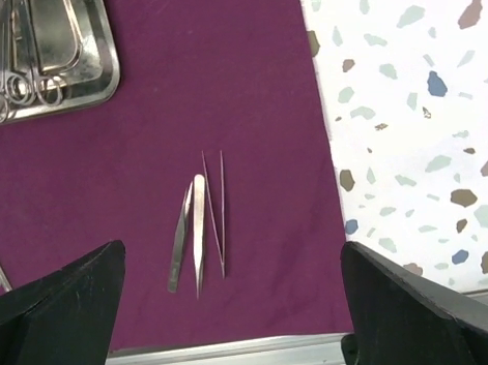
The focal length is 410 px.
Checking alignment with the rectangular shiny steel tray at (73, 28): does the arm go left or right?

left

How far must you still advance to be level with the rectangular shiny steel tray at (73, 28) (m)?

0.262

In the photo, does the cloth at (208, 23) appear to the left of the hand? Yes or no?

yes

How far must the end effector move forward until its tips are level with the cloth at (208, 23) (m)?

0.243

